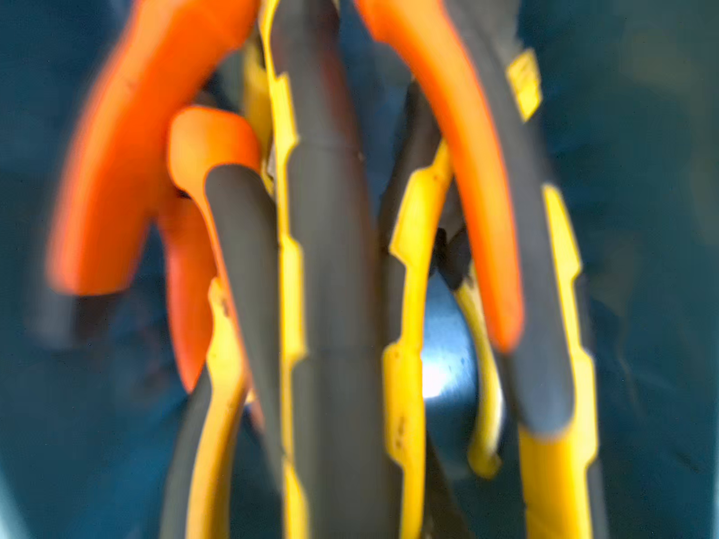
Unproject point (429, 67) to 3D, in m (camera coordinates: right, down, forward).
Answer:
(0.015, -0.040, 0.062)

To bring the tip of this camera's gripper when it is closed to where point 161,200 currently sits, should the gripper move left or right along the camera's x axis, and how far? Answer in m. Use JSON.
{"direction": "left", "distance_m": 0.058}

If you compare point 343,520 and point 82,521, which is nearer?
point 343,520

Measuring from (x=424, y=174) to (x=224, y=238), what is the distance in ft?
0.153

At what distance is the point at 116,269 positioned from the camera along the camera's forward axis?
3.20 inches

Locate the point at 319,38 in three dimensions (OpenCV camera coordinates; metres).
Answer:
(-0.008, -0.046, 0.063)

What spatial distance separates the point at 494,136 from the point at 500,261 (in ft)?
0.076

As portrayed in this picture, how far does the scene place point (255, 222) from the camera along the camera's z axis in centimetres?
6.5

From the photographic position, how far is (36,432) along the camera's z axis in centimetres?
7.4

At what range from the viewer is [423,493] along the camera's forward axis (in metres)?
0.064

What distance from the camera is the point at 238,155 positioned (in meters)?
0.068

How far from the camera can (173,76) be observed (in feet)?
0.236

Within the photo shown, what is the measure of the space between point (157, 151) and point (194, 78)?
0.019 metres

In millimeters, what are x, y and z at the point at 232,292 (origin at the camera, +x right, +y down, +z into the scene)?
(-26, 4, 64)

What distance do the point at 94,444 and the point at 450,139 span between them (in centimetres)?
11.3

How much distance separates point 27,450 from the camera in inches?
2.86

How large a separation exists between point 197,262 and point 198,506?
0.200 ft

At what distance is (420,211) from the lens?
71 millimetres

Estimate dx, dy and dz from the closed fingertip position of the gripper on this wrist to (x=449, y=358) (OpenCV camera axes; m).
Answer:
(0.031, -0.014, 0.025)

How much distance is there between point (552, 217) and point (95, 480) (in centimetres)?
12.4

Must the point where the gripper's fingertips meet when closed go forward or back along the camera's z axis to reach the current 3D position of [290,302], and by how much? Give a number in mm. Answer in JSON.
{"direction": "back", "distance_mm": 37}

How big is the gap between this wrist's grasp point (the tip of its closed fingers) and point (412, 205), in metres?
0.067

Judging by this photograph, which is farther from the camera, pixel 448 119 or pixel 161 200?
pixel 161 200

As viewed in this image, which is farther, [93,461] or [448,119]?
[93,461]

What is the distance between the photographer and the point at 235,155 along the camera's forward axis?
2.69 inches
